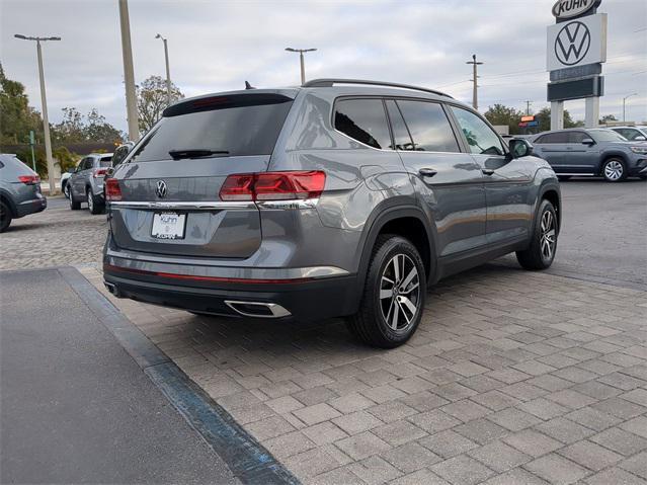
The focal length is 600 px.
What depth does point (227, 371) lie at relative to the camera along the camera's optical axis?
158 inches

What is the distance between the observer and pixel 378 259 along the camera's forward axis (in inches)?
159

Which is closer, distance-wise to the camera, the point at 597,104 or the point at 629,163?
the point at 629,163

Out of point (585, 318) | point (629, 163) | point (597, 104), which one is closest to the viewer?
point (585, 318)

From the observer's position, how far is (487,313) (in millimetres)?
5182

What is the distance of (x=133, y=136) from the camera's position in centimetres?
1513

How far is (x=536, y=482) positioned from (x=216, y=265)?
2090mm

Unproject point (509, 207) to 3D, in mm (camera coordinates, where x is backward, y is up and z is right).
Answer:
(-5870, 345, 1812)

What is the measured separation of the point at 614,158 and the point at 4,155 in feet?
55.6

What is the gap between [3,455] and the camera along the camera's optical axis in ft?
9.78

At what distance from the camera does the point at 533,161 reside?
6.55 metres

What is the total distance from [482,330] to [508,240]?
1518 millimetres

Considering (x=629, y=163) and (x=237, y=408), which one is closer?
(x=237, y=408)

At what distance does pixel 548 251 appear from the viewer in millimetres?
6865

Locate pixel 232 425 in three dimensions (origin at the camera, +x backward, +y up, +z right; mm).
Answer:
(-3204, -972, -484)

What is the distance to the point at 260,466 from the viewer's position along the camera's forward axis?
2780 mm

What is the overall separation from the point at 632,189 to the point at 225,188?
1580 cm

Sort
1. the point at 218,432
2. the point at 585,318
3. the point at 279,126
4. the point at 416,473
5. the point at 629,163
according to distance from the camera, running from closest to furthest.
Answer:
the point at 416,473, the point at 218,432, the point at 279,126, the point at 585,318, the point at 629,163

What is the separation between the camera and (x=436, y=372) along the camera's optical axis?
3857 mm

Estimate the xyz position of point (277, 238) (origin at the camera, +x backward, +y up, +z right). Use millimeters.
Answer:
(-3547, 24, -268)

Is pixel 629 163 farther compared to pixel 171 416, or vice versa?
pixel 629 163

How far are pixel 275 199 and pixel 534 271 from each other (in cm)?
426

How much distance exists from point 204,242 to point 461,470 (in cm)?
199
